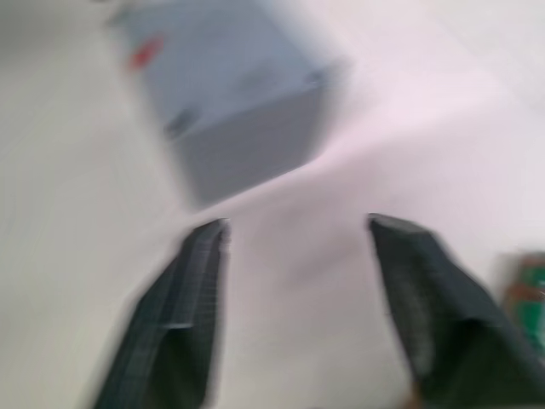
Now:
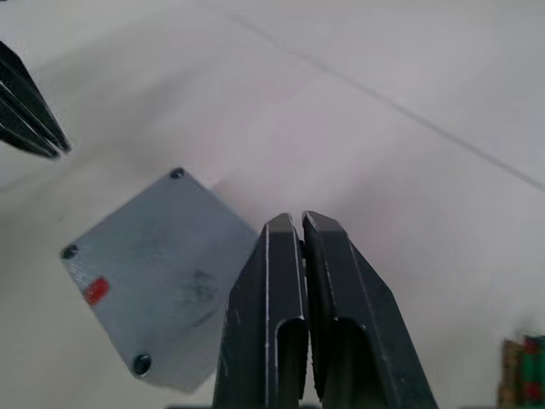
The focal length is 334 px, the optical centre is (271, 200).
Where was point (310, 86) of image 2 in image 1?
out of view
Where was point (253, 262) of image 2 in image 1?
on the gripper
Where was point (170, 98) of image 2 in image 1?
out of view
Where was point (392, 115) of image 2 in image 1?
[455, 41]
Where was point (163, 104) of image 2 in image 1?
out of view
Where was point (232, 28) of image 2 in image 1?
out of view
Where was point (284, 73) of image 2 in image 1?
out of view
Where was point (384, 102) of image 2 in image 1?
[451, 27]
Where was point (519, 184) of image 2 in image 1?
out of view
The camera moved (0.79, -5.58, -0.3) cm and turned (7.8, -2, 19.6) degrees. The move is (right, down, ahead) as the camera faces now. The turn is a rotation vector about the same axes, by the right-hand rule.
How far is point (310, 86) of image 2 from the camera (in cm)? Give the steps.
Same point in image 1: out of view, so can't triangulate
Estimated depth ~ 28.1 cm
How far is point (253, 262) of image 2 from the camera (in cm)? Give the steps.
Same point in image 1: it moves with the camera, so can't triangulate
Estimated depth ~ 7.2 cm
